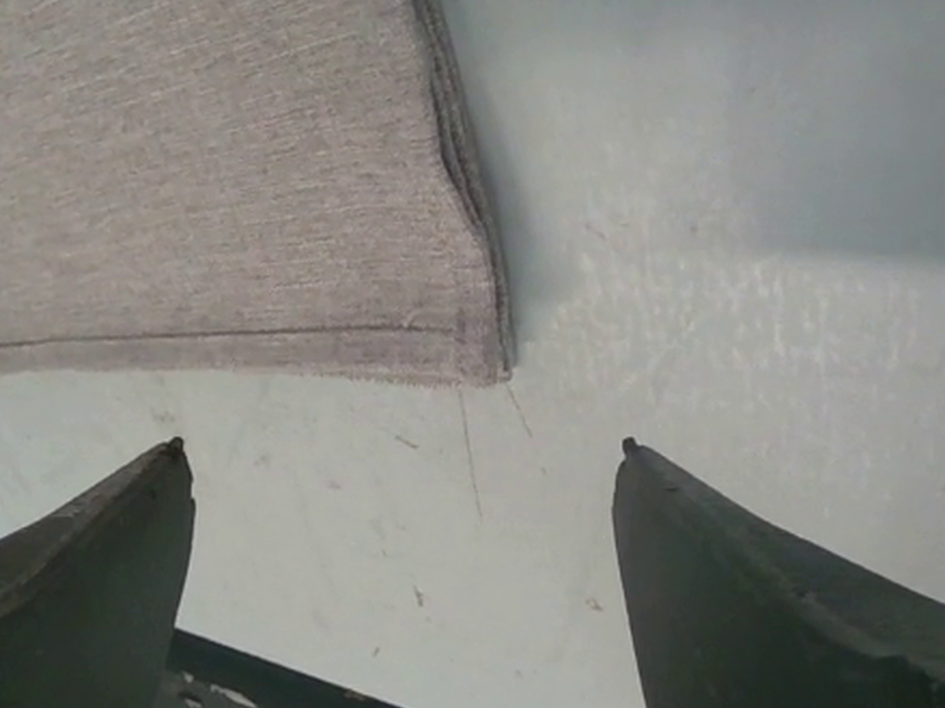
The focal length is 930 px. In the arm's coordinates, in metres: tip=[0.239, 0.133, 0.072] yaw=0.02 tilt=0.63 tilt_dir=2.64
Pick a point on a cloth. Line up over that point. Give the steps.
Cloth: pixel (95, 52)
Going straight down, the gripper lands at: (562, 295)
Offset right in the image ≈ -0.123 m
Offset up in the image ≈ 0.032 m
Image right, in the arm's axes = (cos(yaw), sin(yaw)) = (cos(0.02), sin(0.02)) = (1.000, 0.020)
Image up, in the arm's axes = (-sin(yaw), cos(yaw)) = (-0.020, 1.000)
Move = offset right · image right + offset up · image up = -0.123 · (1.000, 0.020) + 0.032 · (-0.020, 1.000) = (-0.124, 0.030) m
Target = tip + move = (0.239, 0.133) + (-0.124, 0.030) = (0.115, 0.163) m
Distance to move = √((-0.124)² + 0.030²) = 0.128 m
Lined up before moving (within 0.02 m)? 0.128 ≥ 0.02, so no
